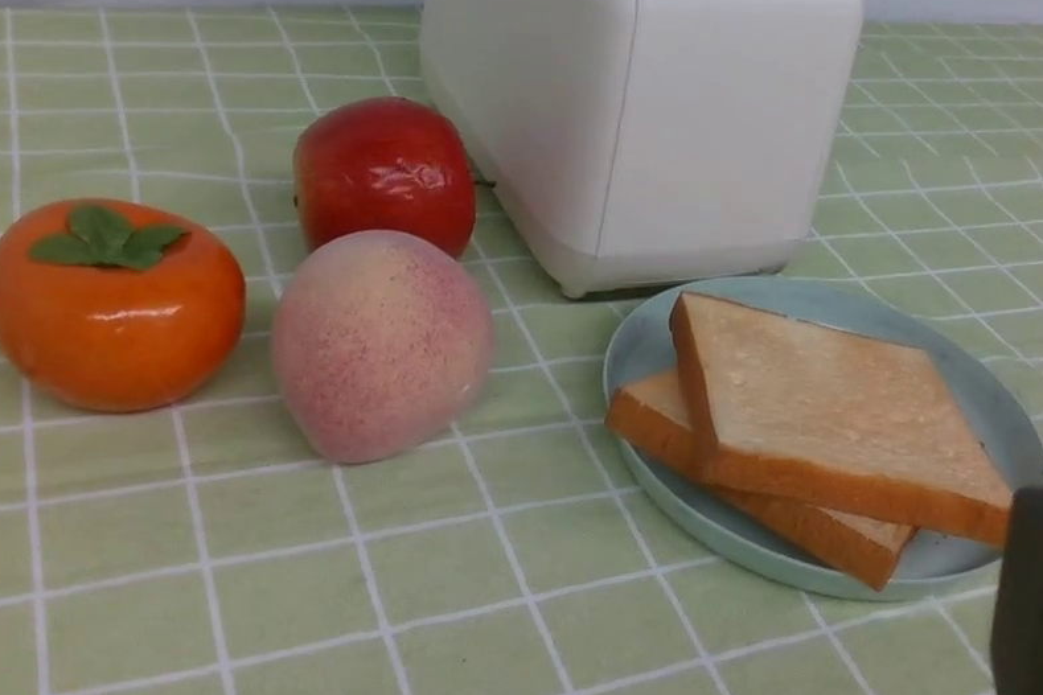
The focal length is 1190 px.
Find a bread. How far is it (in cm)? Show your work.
Position in the image: (826, 422)
Endpoints: (681, 384), (983, 450)
Apparent size = √((983 − 681)² + (450 − 384)²) = 309 px
Physical size ≈ 11.8 cm
Distance from the camera = focal length × physical size ÷ apparent size = 1190 × 11.8 ÷ 309 = 45.4 cm
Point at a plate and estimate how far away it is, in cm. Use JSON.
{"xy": [944, 556], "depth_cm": 45.3}
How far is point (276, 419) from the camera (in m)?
0.450
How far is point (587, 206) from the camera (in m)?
0.504
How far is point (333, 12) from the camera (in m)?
0.784
